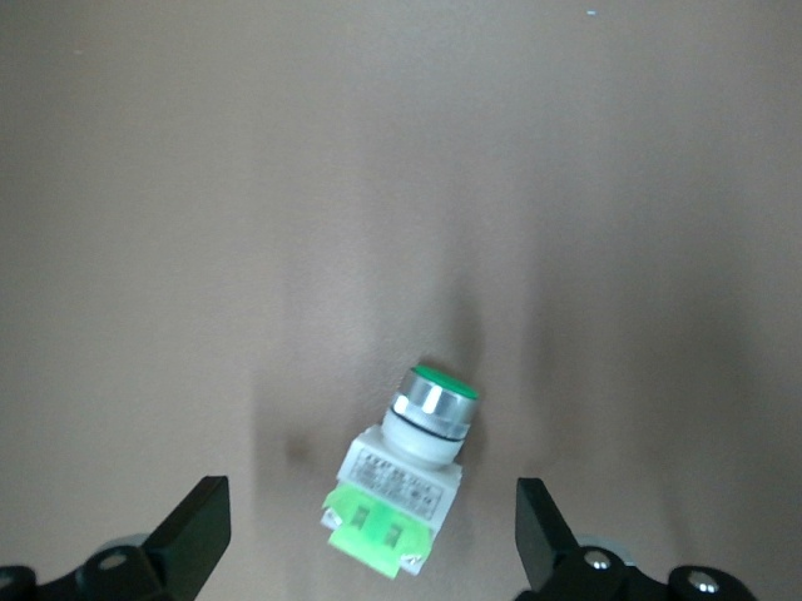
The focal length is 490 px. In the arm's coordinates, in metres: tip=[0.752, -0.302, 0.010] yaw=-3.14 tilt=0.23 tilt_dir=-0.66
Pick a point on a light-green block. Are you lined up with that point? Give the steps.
Light-green block: at (381, 529)
Where the gripper would land: (374, 489)
Error right in the image: about 0.005 m
Error up in the image: about -0.009 m
Image right, in the arm's axes = (cos(yaw), sin(yaw)) = (cos(-3.14), sin(-3.14)) = (-1.000, -0.002)
Image up, in the arm's axes = (-sin(yaw), cos(yaw)) = (0.002, -1.000)
Move = error right * image right + error up * image up = 0.005 * (-1.000, -0.002) + (-0.009) * (0.002, -1.000) = (-0.005, 0.009) m
Target = tip + move = (0.752, -0.302) + (-0.005, 0.009) = (0.747, -0.293) m
Length of the move = sqrt((-0.005)^2 + 0.009^2) = 0.010 m
Lined up (within 0.02 m)? 0.010 < 0.02, so yes
